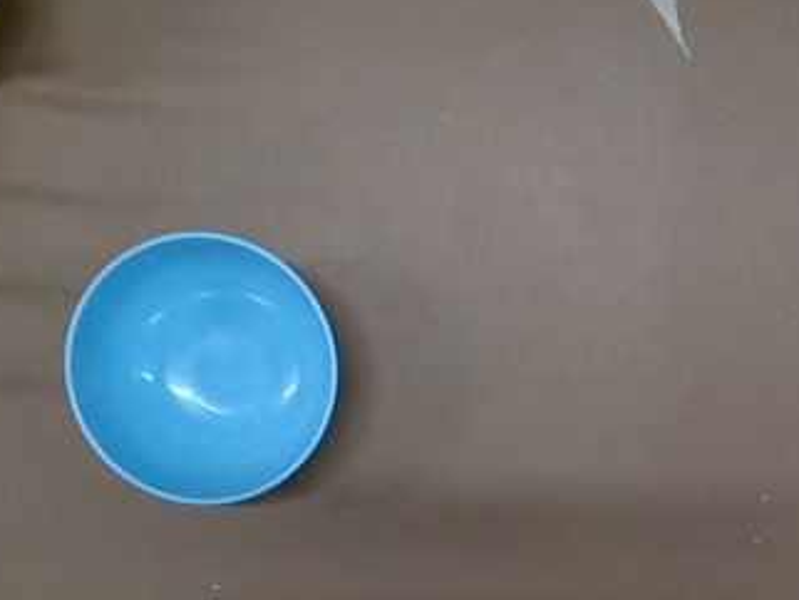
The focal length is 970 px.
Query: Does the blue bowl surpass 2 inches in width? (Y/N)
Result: Y.
